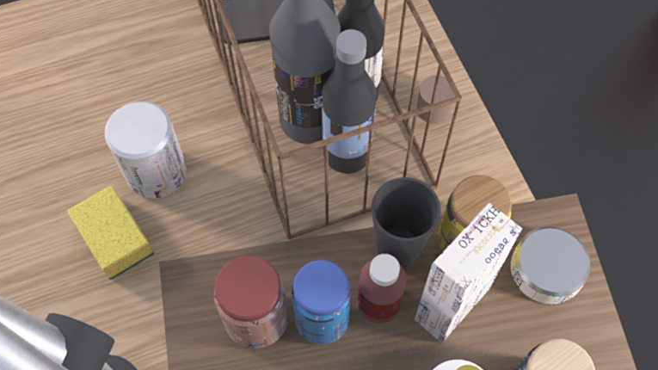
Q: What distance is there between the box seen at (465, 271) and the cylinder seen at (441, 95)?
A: 12.4 in
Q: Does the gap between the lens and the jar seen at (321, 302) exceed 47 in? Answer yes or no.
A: No
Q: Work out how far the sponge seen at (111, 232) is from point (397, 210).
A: 12.9 in
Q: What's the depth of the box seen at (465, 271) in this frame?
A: 29.4 in
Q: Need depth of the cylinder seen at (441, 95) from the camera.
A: 39.1 in
